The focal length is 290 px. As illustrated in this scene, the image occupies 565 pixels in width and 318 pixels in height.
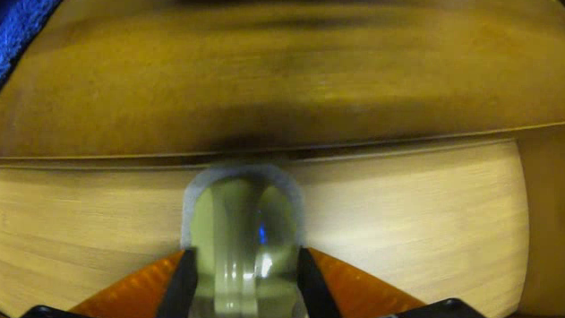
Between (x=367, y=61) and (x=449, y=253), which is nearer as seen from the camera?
(x=367, y=61)

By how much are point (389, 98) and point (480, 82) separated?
3.9 centimetres

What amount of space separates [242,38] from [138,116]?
42 mm

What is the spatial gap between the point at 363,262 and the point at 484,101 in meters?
0.134

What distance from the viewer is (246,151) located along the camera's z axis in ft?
0.237

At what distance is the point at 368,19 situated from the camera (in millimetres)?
88

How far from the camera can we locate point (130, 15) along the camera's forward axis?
8.8 cm

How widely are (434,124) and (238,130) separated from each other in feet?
0.180

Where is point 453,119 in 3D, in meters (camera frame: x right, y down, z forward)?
(0.051, -0.012, 0.076)

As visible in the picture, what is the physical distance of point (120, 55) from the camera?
8.1 cm

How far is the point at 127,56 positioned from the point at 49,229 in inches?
7.37

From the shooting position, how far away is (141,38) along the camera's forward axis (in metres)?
0.084

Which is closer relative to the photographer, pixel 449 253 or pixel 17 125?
pixel 17 125

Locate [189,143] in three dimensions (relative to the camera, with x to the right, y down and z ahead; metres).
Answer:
(-0.024, -0.004, 0.072)

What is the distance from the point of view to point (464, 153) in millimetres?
194

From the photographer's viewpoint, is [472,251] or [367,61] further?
[472,251]

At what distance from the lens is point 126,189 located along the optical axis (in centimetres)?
18.2

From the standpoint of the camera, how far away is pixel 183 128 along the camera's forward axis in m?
0.073

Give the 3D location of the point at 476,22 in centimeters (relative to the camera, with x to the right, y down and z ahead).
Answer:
(8.6, -6.2, 9.1)

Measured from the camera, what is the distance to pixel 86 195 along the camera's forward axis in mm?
179

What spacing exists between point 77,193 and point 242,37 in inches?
7.27
